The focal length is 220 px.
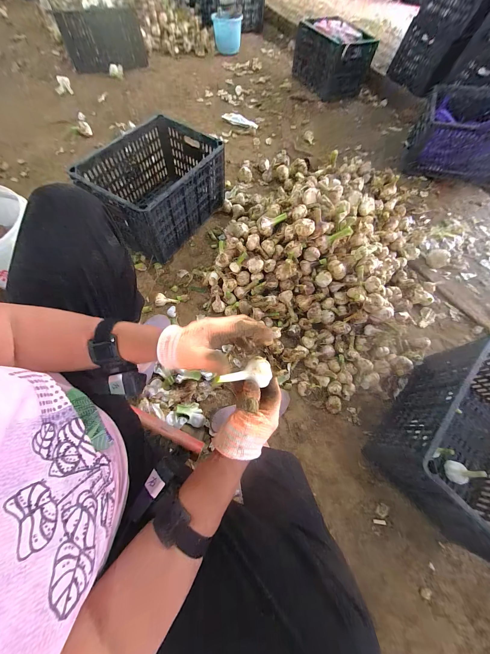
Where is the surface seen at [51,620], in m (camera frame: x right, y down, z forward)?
(-0.132, 0.200, 0.148)

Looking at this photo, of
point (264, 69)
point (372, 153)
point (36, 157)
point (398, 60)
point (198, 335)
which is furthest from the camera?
point (264, 69)

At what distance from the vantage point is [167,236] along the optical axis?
78.3cm

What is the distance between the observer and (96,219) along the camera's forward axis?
36.0 cm

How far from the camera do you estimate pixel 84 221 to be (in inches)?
13.87

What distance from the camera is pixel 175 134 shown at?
0.838 m

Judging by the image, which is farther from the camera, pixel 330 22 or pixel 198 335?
pixel 330 22

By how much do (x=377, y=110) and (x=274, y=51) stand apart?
1.039 meters

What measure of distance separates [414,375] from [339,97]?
1.797 metres

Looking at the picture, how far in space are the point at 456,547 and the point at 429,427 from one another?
1.175 feet

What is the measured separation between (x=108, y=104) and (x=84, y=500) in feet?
6.328

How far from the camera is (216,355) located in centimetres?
25.3

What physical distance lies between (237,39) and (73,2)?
103.9cm

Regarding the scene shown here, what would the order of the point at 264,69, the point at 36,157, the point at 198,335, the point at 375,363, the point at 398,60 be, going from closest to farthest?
the point at 198,335 → the point at 375,363 → the point at 36,157 → the point at 398,60 → the point at 264,69

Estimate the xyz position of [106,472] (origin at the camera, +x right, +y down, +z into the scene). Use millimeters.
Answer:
(-159, 167, 249)

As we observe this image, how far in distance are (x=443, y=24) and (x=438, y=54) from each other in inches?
4.35

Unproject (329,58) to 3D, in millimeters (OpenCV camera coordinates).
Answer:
(511, -1632, 1316)

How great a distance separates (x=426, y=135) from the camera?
1045 mm

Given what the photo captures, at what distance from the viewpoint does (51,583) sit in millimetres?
160

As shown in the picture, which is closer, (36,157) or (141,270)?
(141,270)

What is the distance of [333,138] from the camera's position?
4.309 feet

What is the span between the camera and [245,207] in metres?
0.984

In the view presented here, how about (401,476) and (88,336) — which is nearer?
(88,336)
